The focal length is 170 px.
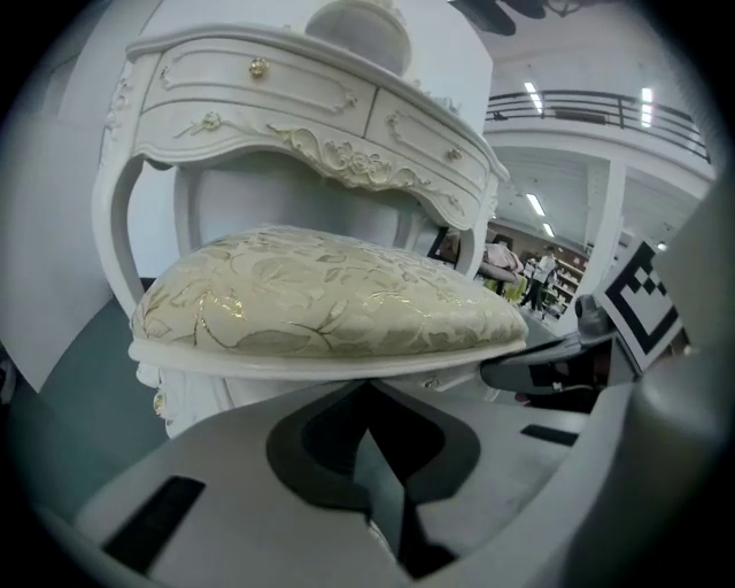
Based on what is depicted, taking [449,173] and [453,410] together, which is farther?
[449,173]

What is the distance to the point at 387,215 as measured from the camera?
2.545 ft

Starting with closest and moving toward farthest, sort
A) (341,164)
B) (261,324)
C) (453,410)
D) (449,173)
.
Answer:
(453,410) < (261,324) < (341,164) < (449,173)

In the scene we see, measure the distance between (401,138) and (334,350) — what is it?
405 mm

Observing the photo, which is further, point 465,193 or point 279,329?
point 465,193

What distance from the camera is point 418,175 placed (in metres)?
0.331

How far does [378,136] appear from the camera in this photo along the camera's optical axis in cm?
26.8

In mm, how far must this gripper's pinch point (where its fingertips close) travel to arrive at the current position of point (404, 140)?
416

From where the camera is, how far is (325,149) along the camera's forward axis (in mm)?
247

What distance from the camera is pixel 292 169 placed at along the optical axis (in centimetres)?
49.7

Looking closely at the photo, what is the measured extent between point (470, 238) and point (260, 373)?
624 millimetres

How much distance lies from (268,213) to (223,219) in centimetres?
17.4

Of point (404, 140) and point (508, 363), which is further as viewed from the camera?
point (404, 140)

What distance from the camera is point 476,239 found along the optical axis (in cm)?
50.2

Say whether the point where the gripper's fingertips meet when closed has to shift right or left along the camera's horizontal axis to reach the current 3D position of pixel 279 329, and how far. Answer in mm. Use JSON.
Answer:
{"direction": "left", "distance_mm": 60}

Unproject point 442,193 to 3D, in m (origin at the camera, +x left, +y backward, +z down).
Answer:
(-0.186, -0.368, -0.244)

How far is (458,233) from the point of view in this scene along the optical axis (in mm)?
717

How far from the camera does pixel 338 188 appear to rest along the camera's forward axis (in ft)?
1.995

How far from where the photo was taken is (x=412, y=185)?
1.115 feet

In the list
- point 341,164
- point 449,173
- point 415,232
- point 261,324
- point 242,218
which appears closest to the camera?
point 261,324

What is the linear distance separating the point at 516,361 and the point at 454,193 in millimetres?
418

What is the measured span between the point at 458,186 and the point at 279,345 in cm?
50.2

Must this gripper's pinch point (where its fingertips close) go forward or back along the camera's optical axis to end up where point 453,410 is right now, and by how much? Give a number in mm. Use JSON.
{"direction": "back", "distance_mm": 43}

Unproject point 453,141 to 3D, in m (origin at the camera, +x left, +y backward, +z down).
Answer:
(-0.206, -0.308, -0.361)

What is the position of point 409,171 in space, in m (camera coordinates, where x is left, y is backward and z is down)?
(-0.093, -0.321, -0.262)

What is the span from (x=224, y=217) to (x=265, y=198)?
0.174m

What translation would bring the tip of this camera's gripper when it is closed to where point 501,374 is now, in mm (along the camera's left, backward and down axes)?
(-116, -18, 20)
